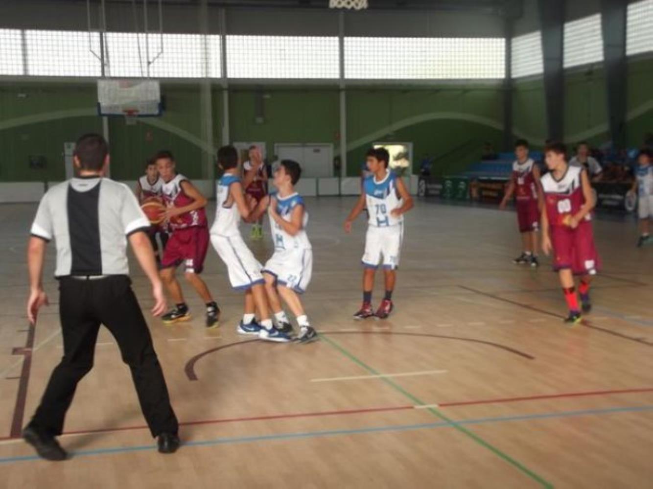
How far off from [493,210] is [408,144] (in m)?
10.8

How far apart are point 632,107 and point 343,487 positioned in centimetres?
2557

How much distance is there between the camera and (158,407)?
4.45 meters

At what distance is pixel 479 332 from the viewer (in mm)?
7734

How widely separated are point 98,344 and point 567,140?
25.6 m

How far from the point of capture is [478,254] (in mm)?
13977

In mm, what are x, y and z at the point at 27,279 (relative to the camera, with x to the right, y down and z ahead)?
(-4146, 488, 11320)

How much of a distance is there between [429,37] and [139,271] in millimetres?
24083

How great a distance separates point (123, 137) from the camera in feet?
103

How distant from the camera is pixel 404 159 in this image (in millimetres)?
34750

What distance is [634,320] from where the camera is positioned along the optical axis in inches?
323

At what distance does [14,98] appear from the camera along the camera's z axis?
99.5ft

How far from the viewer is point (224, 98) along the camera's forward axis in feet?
104

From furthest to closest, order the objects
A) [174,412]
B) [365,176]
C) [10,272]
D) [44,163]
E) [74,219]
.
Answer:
[44,163] → [10,272] → [365,176] → [174,412] → [74,219]

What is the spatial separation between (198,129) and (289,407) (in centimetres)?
2775

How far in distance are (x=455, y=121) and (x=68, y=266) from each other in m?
31.8

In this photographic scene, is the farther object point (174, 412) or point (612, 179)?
point (612, 179)

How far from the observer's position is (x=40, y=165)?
3097 cm

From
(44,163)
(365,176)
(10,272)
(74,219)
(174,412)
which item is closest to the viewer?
(74,219)

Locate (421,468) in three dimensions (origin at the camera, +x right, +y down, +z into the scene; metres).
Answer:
(0.50, 1.17, 4.27)

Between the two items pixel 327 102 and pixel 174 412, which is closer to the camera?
pixel 174 412

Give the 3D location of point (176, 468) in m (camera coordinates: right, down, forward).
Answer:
(-0.78, 1.18, 4.29)

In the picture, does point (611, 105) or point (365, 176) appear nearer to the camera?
point (365, 176)
